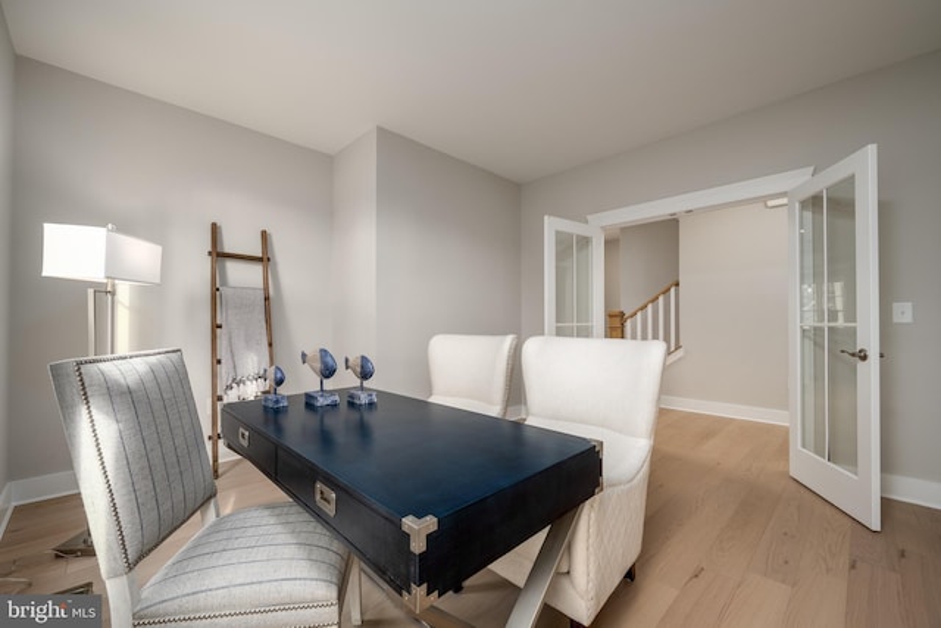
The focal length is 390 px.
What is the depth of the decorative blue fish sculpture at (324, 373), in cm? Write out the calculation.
Opposite edges: (318, 348), (324, 407)
Physical span ≈ 23.2 cm
Span in pixels = √((324 - 318)² + (407 - 348)²) = 59 px
Depth = focal length · physical span / span in pixels = 390 · 23.2 / 59 = 153.4 cm
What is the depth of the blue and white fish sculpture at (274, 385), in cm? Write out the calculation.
Opposite edges: (272, 365), (276, 409)
Physical span ≈ 16.9 cm
Span in pixels = √((276 - 272)² + (409 - 365)²) = 44 px
Depth = focal length · physical span / span in pixels = 390 · 16.9 / 44 = 149.8 cm
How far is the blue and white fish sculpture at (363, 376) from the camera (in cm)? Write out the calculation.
Opposite edges: (358, 354), (362, 406)
Physical span ≈ 20.6 cm
Span in pixels = √((362 - 358)² + (406 - 354)²) = 52 px
Depth = focal length · physical span / span in pixels = 390 · 20.6 / 52 = 154.5 cm
